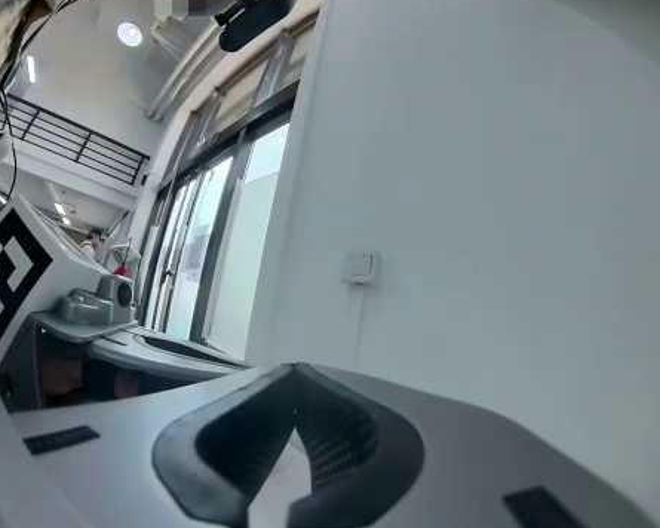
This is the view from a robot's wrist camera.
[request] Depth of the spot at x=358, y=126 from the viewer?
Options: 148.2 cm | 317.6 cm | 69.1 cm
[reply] 69.1 cm
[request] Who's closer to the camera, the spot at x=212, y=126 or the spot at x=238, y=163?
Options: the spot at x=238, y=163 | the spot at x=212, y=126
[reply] the spot at x=238, y=163
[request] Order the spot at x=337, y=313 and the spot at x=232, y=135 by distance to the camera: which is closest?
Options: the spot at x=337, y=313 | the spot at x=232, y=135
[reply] the spot at x=337, y=313
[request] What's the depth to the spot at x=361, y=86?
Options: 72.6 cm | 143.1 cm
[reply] 72.6 cm
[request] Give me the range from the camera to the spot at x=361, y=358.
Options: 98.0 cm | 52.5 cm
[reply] 52.5 cm
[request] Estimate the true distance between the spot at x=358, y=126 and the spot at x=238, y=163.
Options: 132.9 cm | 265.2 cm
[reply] 132.9 cm
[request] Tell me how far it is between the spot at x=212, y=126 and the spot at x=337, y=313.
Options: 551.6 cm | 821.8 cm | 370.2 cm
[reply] 370.2 cm
